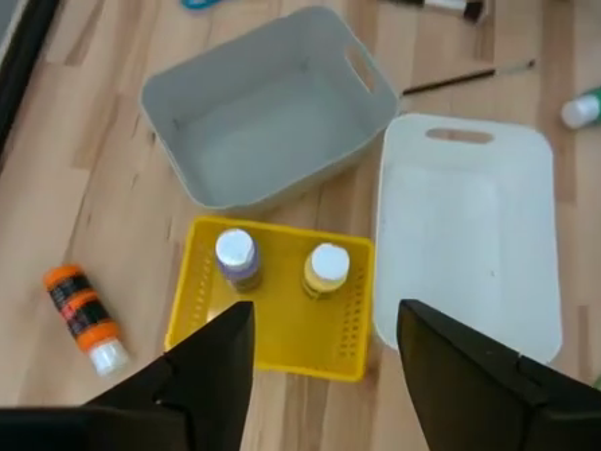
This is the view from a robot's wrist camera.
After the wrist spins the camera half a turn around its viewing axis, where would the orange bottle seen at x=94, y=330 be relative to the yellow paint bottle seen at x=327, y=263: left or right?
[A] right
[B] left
[A]

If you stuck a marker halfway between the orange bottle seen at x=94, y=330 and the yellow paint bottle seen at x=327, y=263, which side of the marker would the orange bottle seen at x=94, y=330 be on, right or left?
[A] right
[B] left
[B]

